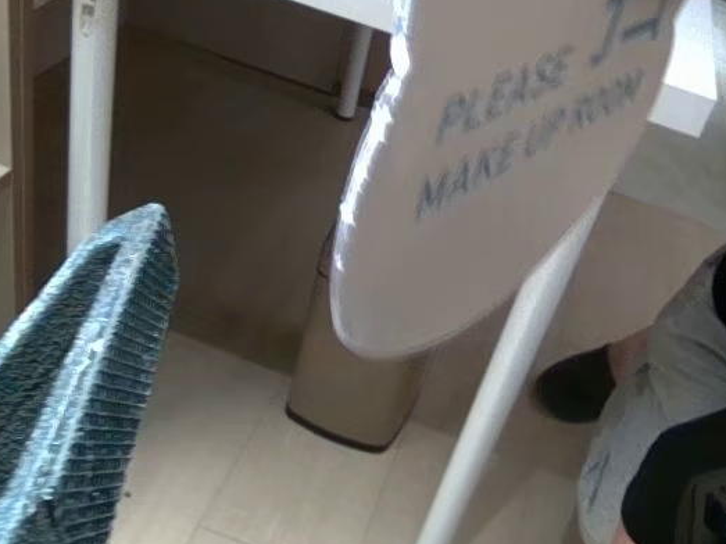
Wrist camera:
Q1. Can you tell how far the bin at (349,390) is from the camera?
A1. That's 1.2 metres.

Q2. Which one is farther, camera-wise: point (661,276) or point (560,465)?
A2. It's point (661,276).

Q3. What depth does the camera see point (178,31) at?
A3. It's about 2.1 metres away.

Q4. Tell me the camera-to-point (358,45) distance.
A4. It's roughly 2.0 metres from the lens.

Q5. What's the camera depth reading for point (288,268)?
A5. 1.6 metres or so.

